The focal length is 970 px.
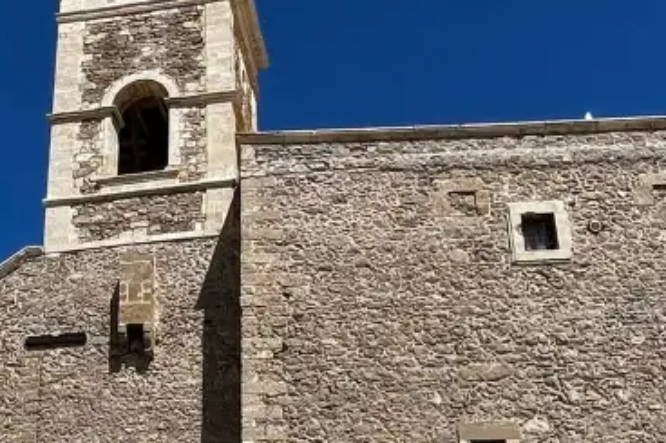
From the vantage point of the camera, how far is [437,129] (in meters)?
14.7

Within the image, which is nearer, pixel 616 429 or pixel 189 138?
pixel 616 429

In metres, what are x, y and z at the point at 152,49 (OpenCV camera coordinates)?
(-3.38, -3.19, 18.10)

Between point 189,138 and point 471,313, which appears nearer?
point 471,313

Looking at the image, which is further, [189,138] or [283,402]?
[189,138]

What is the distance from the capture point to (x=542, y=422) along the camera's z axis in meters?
12.5

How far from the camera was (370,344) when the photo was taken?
13019 mm

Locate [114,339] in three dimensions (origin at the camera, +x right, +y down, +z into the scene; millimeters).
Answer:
(-3389, 1814, 14653)

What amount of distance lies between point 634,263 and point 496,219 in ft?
6.14

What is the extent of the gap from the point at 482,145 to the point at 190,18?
6625 mm

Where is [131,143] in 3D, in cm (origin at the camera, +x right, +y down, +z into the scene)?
(-386, -149, 1833)

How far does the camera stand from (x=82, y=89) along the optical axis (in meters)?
17.8

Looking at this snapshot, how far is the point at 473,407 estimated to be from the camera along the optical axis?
12.6 m

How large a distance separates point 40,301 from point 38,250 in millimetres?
991

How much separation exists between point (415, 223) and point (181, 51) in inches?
253

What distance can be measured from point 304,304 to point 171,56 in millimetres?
6770

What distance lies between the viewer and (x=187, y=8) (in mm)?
18407

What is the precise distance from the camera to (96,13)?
18.6 meters

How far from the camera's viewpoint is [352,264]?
13.6m

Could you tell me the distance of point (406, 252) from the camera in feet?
45.1

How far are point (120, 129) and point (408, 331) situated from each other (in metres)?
7.50
